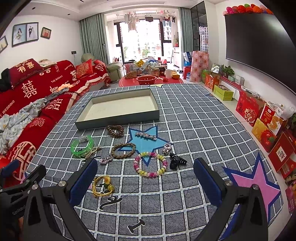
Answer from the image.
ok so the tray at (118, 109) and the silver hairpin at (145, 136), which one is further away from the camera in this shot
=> The tray is more distant.
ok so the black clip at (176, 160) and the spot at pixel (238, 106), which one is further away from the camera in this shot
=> The spot at pixel (238, 106) is more distant.
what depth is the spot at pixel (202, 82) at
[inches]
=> Roughly 93.6in.
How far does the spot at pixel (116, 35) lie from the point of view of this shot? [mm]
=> Its depth is about 3483mm.
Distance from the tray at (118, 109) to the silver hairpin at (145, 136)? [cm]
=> It's about 19.3cm.
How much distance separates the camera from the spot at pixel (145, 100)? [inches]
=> It's about 19.1in away.
